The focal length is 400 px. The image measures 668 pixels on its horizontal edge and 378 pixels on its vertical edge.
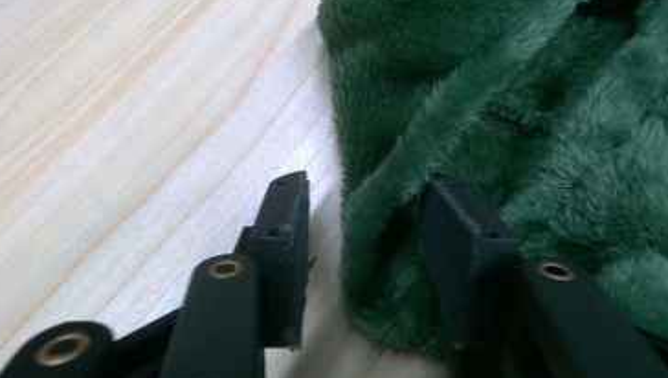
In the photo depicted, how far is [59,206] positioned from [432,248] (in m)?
0.110

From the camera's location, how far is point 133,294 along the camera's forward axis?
11.0cm

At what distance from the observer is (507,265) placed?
70 mm

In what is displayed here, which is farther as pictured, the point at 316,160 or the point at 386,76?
the point at 316,160

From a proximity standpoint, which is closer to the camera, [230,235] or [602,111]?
[602,111]

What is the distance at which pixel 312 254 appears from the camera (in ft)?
0.376

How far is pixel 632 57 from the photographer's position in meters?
0.107

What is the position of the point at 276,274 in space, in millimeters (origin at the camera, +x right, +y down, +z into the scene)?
(-11, 16, 73)

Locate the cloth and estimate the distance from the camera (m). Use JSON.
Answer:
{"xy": [536, 98], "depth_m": 0.104}

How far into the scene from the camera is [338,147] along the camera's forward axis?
0.415ft

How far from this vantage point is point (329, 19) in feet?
0.349

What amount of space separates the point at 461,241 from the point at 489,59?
0.151 ft

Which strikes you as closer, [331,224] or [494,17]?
[494,17]

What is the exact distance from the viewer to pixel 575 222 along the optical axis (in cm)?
8.8

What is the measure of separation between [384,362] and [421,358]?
12 mm

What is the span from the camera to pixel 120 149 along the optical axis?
0.127m

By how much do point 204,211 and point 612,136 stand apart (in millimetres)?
109

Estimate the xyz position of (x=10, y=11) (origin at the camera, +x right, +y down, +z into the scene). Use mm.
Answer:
(-123, -67, 148)
